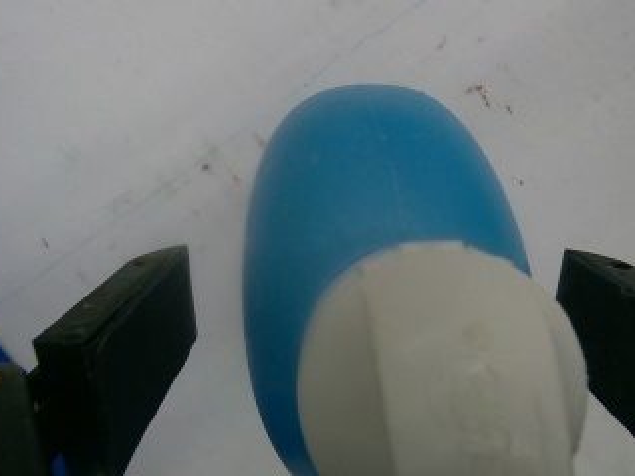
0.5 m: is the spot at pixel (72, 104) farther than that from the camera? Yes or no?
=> no
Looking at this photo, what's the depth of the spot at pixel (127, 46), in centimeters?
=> 23.1
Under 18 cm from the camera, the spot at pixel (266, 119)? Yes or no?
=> no
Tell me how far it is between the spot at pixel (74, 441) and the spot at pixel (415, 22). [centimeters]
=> 24.5
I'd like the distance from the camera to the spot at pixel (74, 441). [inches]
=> 2.5
